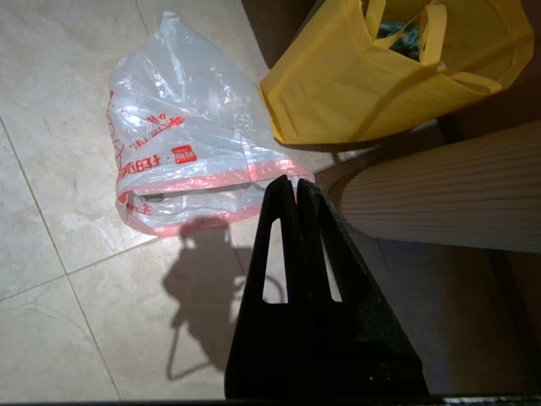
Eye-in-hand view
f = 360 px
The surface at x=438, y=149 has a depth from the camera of 20.0 inches.
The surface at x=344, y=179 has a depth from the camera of 31.0 inches.
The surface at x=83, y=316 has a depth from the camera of 25.9 inches.
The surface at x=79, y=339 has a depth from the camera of 25.8 inches.
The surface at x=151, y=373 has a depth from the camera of 26.8 inches.
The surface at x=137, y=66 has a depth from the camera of 24.0 inches.
